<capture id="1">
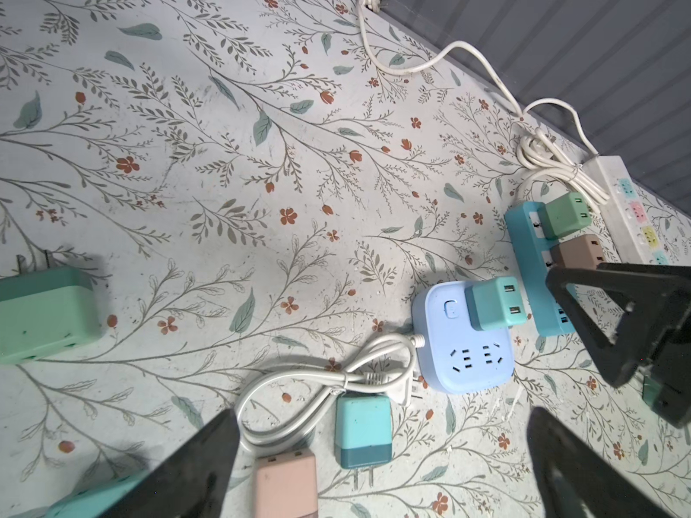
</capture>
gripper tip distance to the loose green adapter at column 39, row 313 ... 217mm
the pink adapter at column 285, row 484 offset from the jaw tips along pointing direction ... 51mm
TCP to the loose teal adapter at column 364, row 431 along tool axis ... 84mm
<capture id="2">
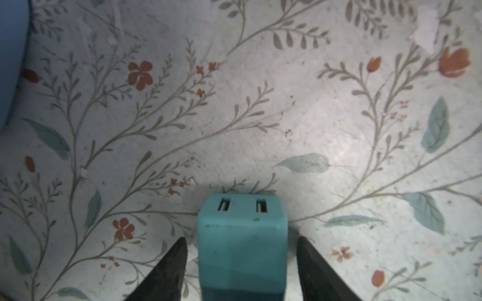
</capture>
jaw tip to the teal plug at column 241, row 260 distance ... 26mm
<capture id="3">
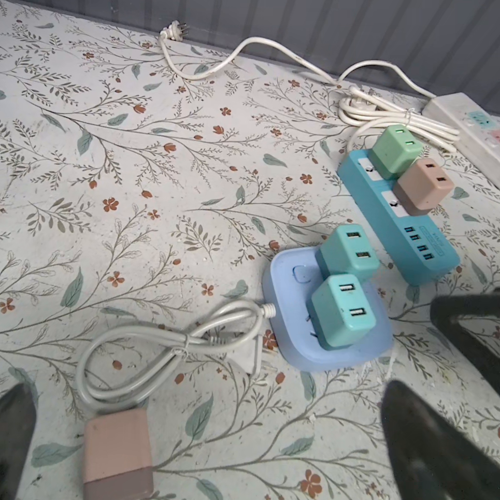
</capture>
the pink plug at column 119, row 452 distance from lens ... 219mm
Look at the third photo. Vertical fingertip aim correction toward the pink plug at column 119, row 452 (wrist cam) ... down
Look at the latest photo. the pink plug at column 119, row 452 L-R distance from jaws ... left 54mm
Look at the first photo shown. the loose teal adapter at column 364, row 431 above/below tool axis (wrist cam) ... down 125mm
